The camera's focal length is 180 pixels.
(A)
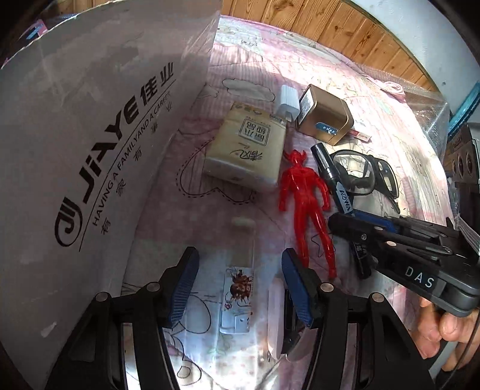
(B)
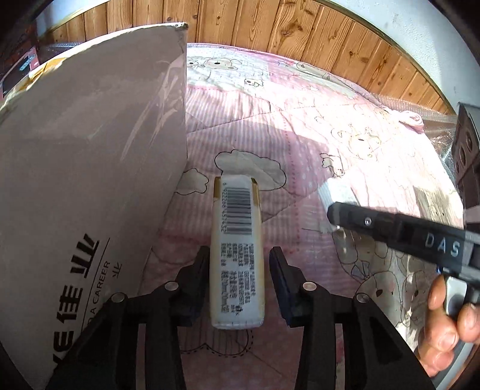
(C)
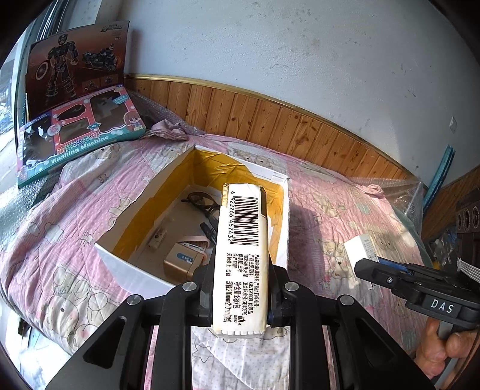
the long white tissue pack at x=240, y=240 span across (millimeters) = 24
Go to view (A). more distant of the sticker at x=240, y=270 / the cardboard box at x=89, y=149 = sticker
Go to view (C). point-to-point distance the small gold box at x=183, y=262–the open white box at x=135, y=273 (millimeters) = 98
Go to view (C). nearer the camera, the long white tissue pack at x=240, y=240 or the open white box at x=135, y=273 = long white tissue pack
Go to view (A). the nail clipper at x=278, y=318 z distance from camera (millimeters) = 97
